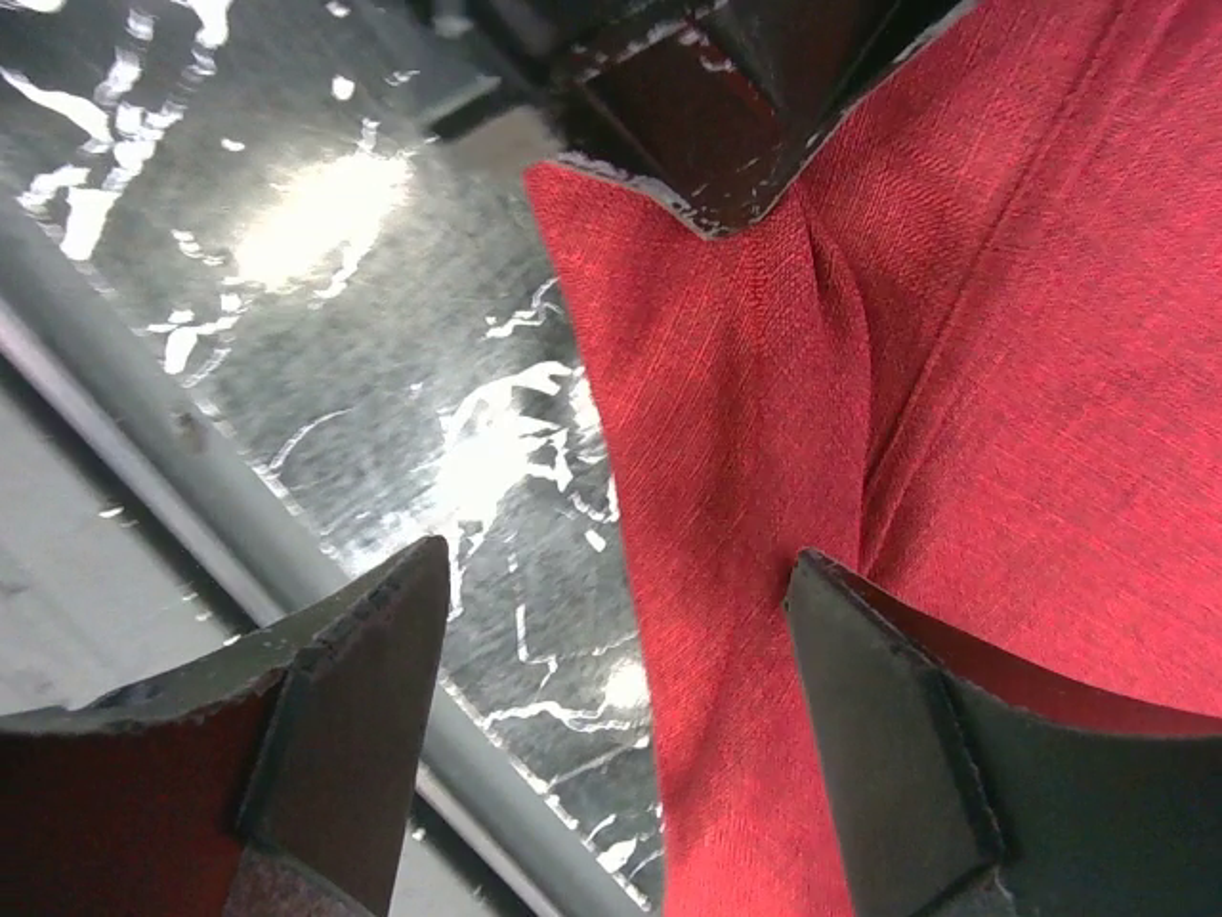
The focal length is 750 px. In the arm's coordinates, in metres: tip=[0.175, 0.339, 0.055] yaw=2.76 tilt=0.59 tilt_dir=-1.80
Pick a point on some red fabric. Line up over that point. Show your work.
Red fabric: pixel (940, 377)
Going straight down, the gripper lands at: (622, 517)
Gap right in the picture ≈ 0.071 m
Gap up in the picture ≈ 0.032 m
Picture right, in the arm's axes = (cos(yaw), sin(yaw)) = (cos(2.76), sin(2.76)) = (-0.928, 0.372)
Picture up, in the arm's axes = (-sin(yaw), cos(yaw)) = (-0.372, -0.928)
Move = gap right * picture right + gap up * picture up = 0.071 * (-0.928, 0.372) + 0.032 * (-0.372, -0.928) = (-0.078, -0.003) m
New position = tip + move = (0.175, 0.339) + (-0.078, -0.003) = (0.097, 0.336) m
Length of the move = sqrt((-0.078)^2 + (-0.003)^2) = 0.078 m
Already lined up (within 0.02 m)? 0.078 >= 0.02, so no
